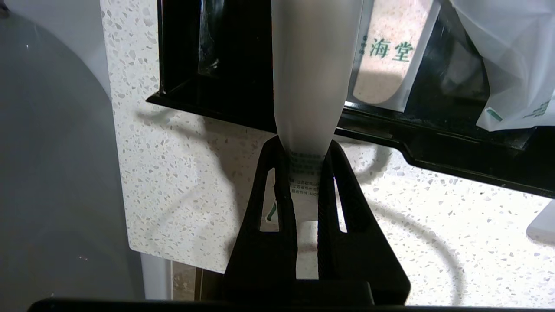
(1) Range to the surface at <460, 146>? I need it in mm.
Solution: 152 millimeters.
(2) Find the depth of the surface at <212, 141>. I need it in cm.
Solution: 20.7 centimeters.
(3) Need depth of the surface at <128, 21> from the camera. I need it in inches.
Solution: 6.8 inches.
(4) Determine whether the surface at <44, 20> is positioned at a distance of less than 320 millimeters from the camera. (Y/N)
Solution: N.
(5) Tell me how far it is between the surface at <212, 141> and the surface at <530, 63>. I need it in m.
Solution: 0.179 meters.
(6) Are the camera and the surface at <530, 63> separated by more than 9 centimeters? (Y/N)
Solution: Y.
